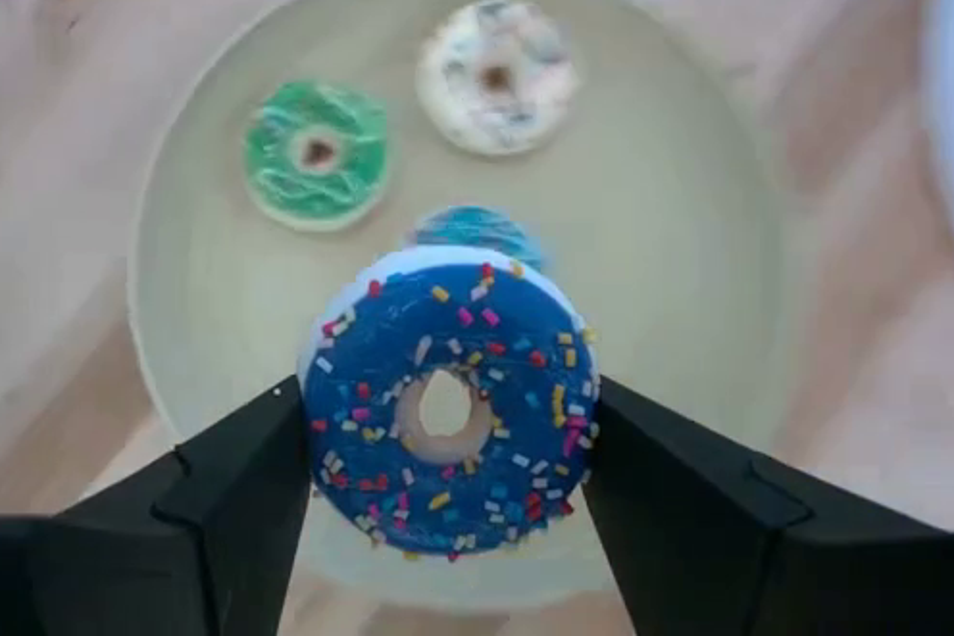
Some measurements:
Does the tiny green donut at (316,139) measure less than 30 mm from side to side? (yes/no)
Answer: no
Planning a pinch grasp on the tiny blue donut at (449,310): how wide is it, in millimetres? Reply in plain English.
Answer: Approximately 43 mm.
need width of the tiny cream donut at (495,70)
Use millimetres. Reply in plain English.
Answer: Best guess: 47 mm.
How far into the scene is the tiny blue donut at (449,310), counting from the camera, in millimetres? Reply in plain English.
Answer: It's 89 mm away.
